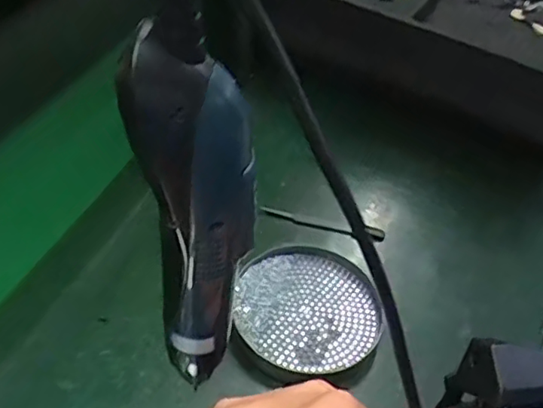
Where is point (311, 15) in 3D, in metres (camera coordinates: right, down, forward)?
(0.041, -0.191, 0.604)

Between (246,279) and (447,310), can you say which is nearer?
(246,279)

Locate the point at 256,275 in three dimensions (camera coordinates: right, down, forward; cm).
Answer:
(-1.2, 5.6, 46.6)

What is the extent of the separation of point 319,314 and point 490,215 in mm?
207

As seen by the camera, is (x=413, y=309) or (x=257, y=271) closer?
(x=257, y=271)

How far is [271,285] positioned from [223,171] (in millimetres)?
266

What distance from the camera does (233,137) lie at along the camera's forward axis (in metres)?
0.203

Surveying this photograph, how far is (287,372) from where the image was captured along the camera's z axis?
41.4cm

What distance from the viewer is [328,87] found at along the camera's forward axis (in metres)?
0.689

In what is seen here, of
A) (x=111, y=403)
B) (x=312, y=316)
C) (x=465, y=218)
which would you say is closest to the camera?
(x=111, y=403)

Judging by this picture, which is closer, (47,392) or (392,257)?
(47,392)

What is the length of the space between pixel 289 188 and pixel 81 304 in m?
0.212

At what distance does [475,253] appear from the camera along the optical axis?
1.718 feet

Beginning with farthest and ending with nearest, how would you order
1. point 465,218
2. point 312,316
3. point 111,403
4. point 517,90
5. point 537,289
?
point 517,90 > point 465,218 > point 537,289 > point 312,316 > point 111,403

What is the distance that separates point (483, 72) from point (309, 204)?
0.685 ft

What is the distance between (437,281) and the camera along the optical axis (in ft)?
1.638

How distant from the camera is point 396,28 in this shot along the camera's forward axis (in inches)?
20.87

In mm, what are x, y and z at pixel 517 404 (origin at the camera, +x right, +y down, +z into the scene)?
(122, 99, 294)

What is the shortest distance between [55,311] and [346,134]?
16.40 inches

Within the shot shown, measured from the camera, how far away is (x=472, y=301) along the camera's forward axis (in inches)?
19.67

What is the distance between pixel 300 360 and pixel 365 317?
0.218 feet

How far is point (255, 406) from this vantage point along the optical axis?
26.5 centimetres

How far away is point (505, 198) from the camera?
59.0 centimetres
